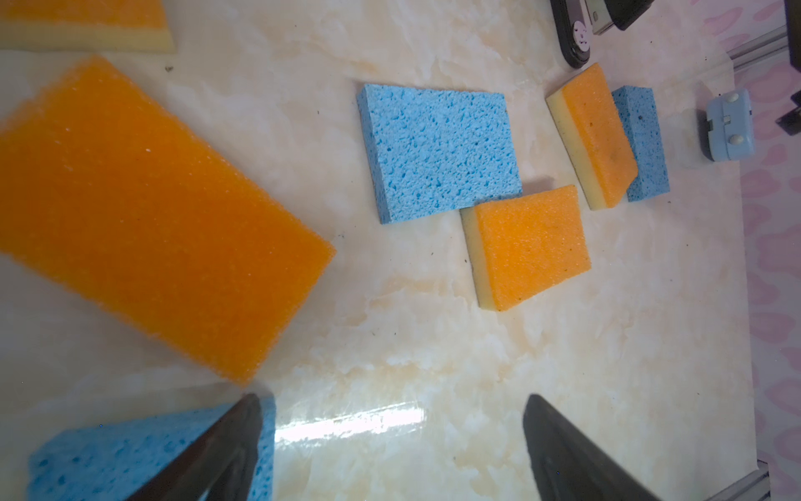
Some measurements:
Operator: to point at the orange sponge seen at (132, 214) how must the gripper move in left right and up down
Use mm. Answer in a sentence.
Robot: To face the orange sponge seen at (132, 214) head-on, the hand should translate 95 mm left and 52 mm up.
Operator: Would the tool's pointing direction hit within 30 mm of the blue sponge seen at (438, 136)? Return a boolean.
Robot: False
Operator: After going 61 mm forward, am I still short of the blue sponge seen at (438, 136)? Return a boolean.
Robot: True
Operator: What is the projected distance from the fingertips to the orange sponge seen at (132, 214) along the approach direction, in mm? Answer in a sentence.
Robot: Measured along the approach axis, the fingertips are short of the orange sponge seen at (132, 214) by 39 mm.
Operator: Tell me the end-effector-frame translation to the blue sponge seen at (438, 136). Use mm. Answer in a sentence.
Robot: It's 34 mm right, 68 mm up and 132 mm forward in the gripper's frame.
